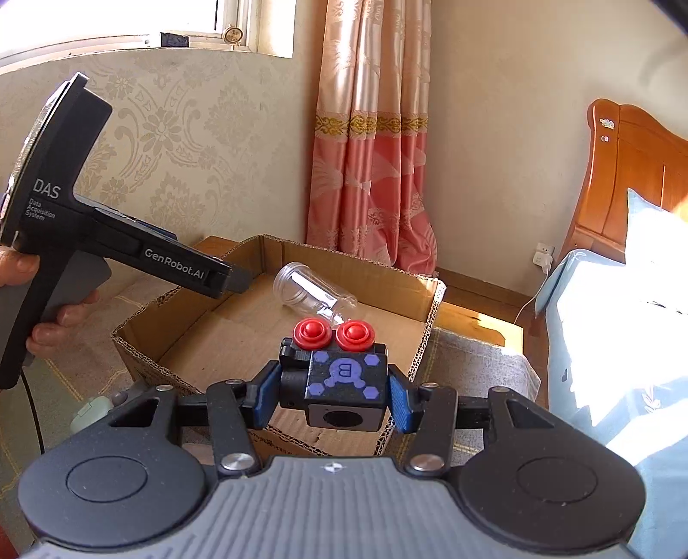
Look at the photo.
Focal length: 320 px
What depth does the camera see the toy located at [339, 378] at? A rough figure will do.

The depth is 12 cm.

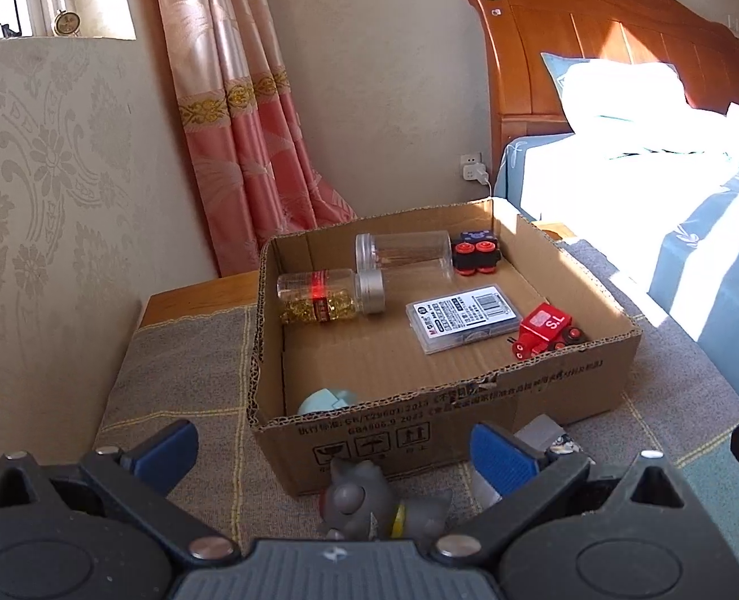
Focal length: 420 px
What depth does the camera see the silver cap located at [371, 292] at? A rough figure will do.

The depth is 36 cm.

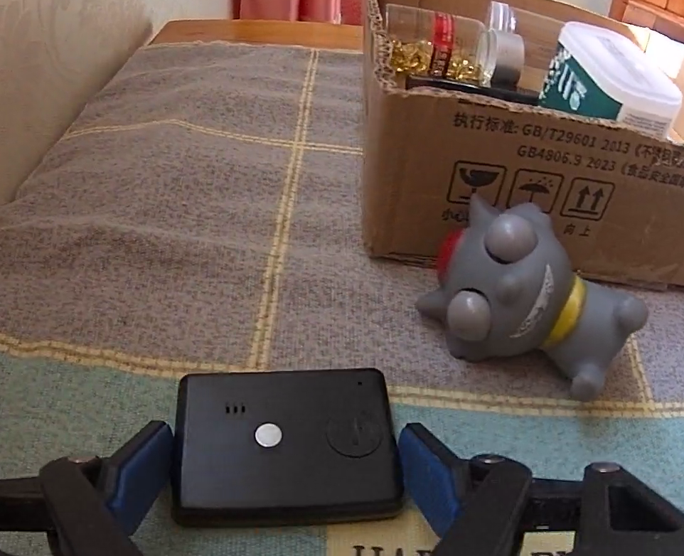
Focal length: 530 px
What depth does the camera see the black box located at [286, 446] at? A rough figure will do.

The depth is 14 cm.

